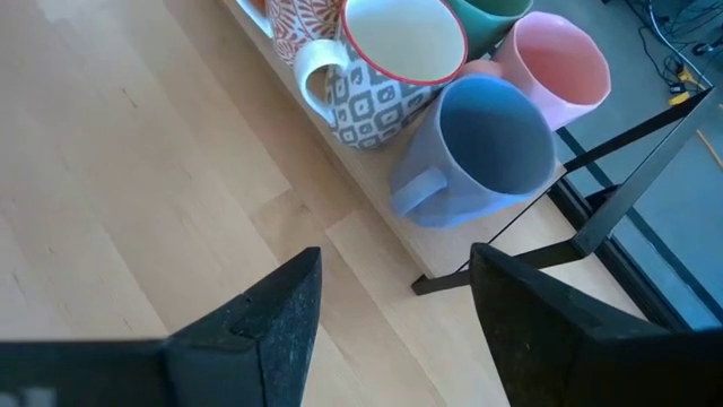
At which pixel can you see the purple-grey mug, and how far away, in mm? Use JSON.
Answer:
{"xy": [486, 148], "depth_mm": 279}

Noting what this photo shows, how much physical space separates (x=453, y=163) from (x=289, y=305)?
0.164 metres

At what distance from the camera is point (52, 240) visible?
0.863 ft

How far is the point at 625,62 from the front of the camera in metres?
1.893

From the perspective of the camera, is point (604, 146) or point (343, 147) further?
point (604, 146)

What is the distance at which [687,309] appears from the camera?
4.663 ft

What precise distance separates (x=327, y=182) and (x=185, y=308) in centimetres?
15.4

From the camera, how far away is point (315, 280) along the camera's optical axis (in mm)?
92

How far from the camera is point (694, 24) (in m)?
2.029

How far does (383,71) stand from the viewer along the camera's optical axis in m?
0.218

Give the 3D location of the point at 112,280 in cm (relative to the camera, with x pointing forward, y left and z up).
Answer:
(26.5, 18.2, -5.5)

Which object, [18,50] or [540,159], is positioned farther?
[18,50]

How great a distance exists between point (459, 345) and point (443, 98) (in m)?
0.216

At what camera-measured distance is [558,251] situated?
7.00 inches

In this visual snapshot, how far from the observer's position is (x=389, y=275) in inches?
12.91

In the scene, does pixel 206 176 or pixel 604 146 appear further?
pixel 604 146

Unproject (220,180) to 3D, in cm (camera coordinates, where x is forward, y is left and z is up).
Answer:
(31.4, 12.1, 2.1)
